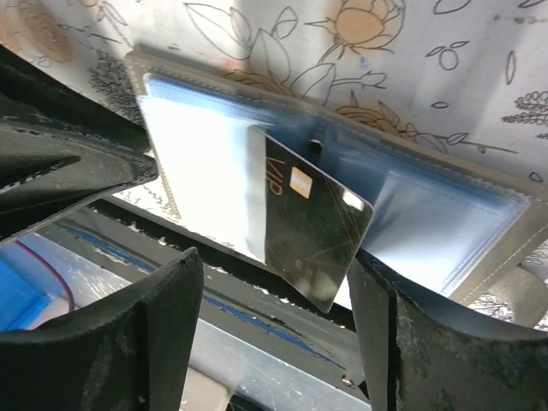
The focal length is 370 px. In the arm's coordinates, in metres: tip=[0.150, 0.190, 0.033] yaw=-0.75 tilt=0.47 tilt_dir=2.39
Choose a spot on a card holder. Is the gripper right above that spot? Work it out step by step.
Card holder: pixel (466, 217)
Going straight down, the gripper lands at: (288, 233)
Gap right in the image ≈ 0.058 m
Gap up in the image ≈ 0.033 m
Image right, in the arm's axes = (cos(yaw), sin(yaw)) = (cos(-0.75), sin(-0.75)) = (0.732, -0.682)
Image up, in the arm's axes = (-sin(yaw), cos(yaw)) = (0.682, 0.732)
Move = gap right · image right + gap up · image up = 0.058 · (0.732, -0.682) + 0.033 · (0.682, 0.732) = (0.065, -0.015) m
Goal = tip + move = (0.150, 0.190) + (0.065, -0.015) = (0.215, 0.175) m
Length of the move = √(0.065² + (-0.015)²) = 0.067 m
Lined up (within 0.02 m)? 0.067 ≥ 0.02, so no
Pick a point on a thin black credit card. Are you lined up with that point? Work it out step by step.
Thin black credit card: pixel (319, 216)
Going straight down, the gripper lands at: (288, 233)
Gap right in the image ≈ 0.014 m
Gap up in the image ≈ 0.022 m
Image right, in the arm's axes = (cos(yaw), sin(yaw)) = (cos(-0.75), sin(-0.75)) = (0.732, -0.682)
Image up, in the arm's axes = (-sin(yaw), cos(yaw)) = (0.682, 0.732)
Move = gap right · image right + gap up · image up = 0.014 · (0.732, -0.682) + 0.022 · (0.682, 0.732) = (0.025, 0.007) m
Goal = tip + move = (0.150, 0.190) + (0.025, 0.007) = (0.175, 0.197) m
Length of the move = √(0.025² + 0.007²) = 0.026 m
Lined up (within 0.02 m)? 0.026 ≥ 0.02, so no
